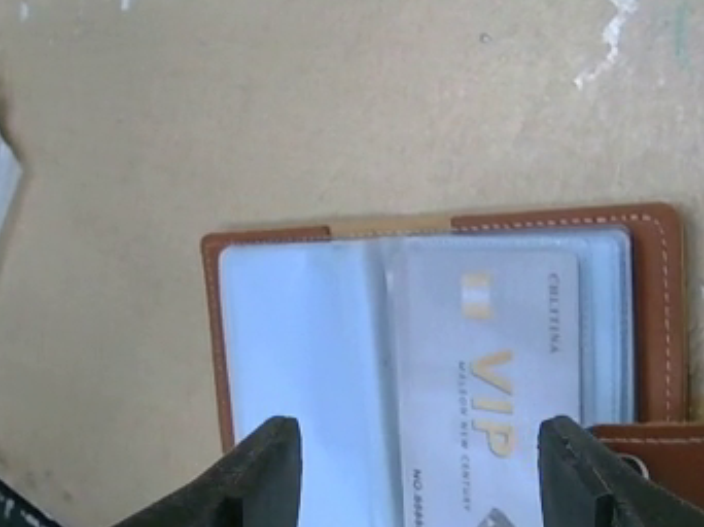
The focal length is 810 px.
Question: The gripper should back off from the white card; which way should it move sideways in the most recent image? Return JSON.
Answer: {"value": "left"}

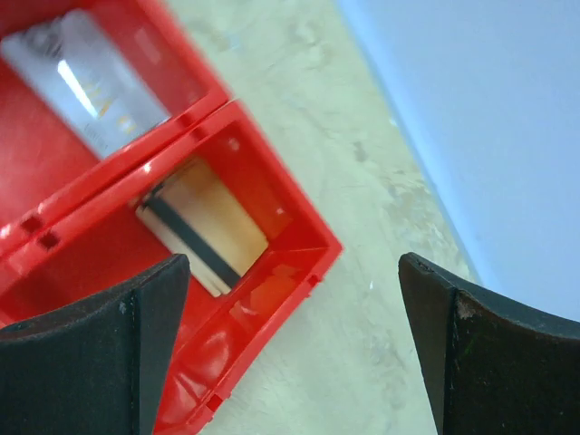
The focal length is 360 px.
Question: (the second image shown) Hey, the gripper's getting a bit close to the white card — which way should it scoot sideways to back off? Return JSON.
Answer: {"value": "right"}

